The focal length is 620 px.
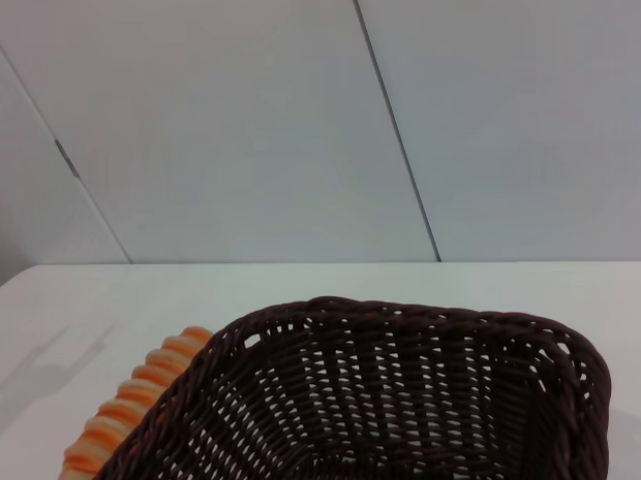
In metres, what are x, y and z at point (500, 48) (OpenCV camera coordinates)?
(0.099, -0.105, 0.344)

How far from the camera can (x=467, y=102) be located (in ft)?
1.228

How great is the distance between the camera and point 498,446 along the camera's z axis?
0.972ft

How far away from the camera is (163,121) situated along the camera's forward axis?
1.666ft

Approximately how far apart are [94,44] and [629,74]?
376 millimetres

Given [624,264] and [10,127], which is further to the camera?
[10,127]

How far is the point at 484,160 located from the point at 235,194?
0.220 meters

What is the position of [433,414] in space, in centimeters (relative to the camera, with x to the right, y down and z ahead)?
(5.6, 8.6, 30.9)

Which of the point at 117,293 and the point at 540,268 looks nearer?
the point at 540,268

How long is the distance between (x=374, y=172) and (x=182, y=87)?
0.525ft

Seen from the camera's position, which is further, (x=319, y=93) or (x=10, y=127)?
(x=10, y=127)

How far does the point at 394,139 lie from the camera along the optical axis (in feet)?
1.368

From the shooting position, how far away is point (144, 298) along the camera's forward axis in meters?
0.595

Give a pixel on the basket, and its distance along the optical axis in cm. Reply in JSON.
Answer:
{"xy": [402, 404], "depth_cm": 31.2}

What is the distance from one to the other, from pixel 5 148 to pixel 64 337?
0.207m

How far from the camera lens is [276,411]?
32.5 centimetres

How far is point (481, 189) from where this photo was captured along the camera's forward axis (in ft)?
1.356

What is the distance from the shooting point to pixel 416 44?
0.365 m
